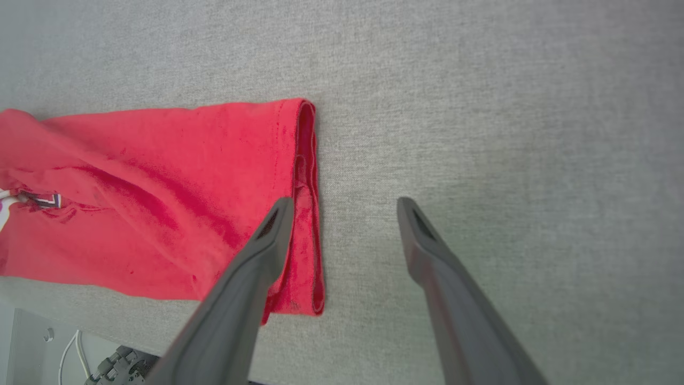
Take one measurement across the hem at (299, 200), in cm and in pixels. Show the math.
Physical size: about 11.9 cm
Opposite edges: (293, 313), (305, 100)
Size in the image = sqrt((305 - 293)^2 + (313 - 100)^2) = 213 px
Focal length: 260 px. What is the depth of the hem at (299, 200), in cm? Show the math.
Distance = focal length * physical size / size in the image = 260 * 11.9 / 213 = 14.5 cm
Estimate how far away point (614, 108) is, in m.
0.114
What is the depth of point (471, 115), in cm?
13.1
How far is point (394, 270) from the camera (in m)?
0.137
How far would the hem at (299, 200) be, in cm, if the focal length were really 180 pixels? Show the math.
Distance = focal length * physical size / size in the image = 180 * 11.9 / 213 = 10.1 cm
